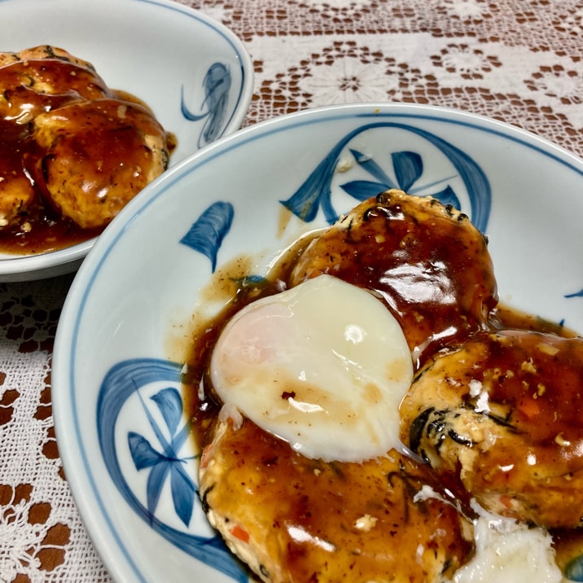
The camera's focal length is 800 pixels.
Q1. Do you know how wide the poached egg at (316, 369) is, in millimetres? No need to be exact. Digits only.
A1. 60

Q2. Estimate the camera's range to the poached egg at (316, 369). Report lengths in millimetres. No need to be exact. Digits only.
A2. 246

